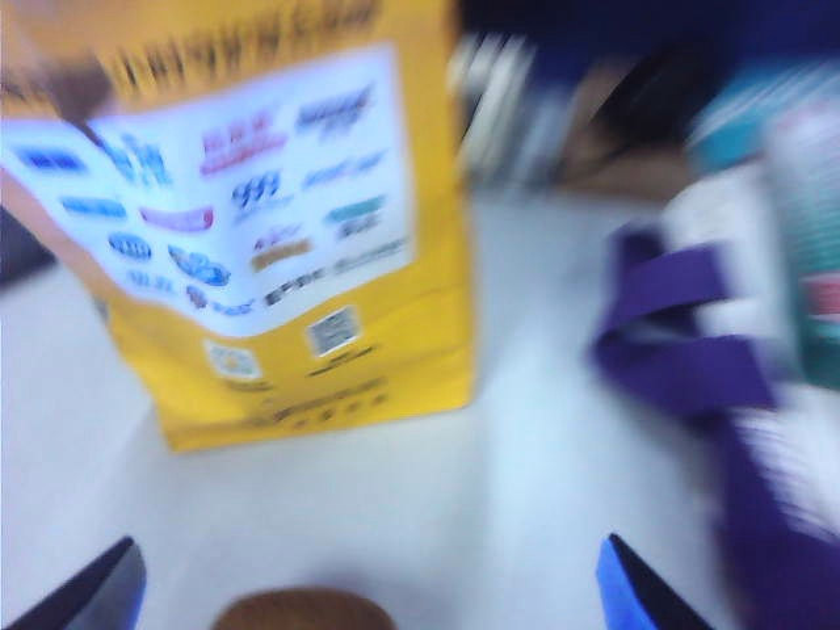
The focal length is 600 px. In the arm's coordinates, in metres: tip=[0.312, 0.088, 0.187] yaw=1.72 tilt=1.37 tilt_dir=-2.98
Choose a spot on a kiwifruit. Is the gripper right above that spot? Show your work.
Kiwifruit: at (305, 610)
Spot straight below the gripper: below the picture
Error right in the picture ≈ -0.039 m
Error up in the picture ≈ 0.034 m
Picture right, in the arm's axes = (cos(yaw), sin(yaw)) = (cos(1.72), sin(1.72)) = (-0.149, 0.989)
Picture up, in the arm's axes = (-sin(yaw), cos(yaw)) = (-0.989, -0.149)
Move = error right × picture right + error up × picture up = -0.039 × (-0.149, 0.989) + 0.034 × (-0.989, -0.149) = (-0.028, -0.044) m
New position = tip + move = (0.312, 0.088) + (-0.028, -0.044) = (0.284, 0.044) m
Distance to move = √((-0.028)² + (-0.044)²) = 0.052 m
Lined up (within 0.02 m)? 0.052 ≥ 0.02, so no
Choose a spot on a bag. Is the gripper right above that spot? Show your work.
Bag: at (264, 223)
Spot straight below the gripper: below the picture
Error right in the picture ≈ -0.044 m
Error up in the picture ≈ 0.105 m
Picture right, in the arm's axes = (cos(yaw), sin(yaw)) = (cos(1.72), sin(1.72)) = (-0.149, 0.989)
Picture up, in the arm's axes = (-sin(yaw), cos(yaw)) = (-0.989, -0.149)
Move = error right × picture right + error up × picture up = -0.044 × (-0.149, 0.989) + 0.105 × (-0.989, -0.149) = (-0.097, -0.059) m
New position = tip + move = (0.312, 0.088) + (-0.097, -0.059) = (0.215, 0.029) m
Distance to move = √((-0.097)² + (-0.059)²) = 0.114 m
Lined up (within 0.02 m)? 0.114 ≥ 0.02, so no
